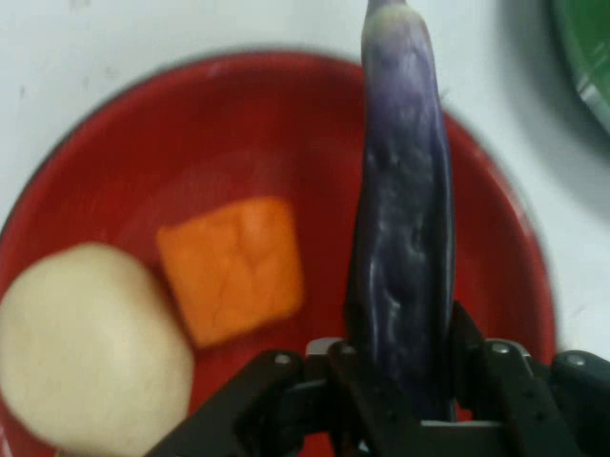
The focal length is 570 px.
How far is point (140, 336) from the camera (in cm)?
22.9
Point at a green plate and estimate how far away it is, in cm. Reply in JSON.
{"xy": [583, 19], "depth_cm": 26.7}
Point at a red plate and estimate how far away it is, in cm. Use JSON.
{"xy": [219, 130], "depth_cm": 28.0}
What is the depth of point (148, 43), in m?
0.296
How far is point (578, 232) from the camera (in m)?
0.270
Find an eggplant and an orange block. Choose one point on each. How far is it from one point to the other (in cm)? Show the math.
Eggplant: pixel (398, 300), depth ≈ 15.9 cm
Orange block: pixel (232, 262), depth ≈ 22.7 cm
Gap across the image ≈ 5.5 cm
Depth gap = 22.7 − 15.9 = 6.8 cm
Straight-line distance = √(gap across the image² + depth gap²) = √(5.5² + 6.8²) = 8.7 cm
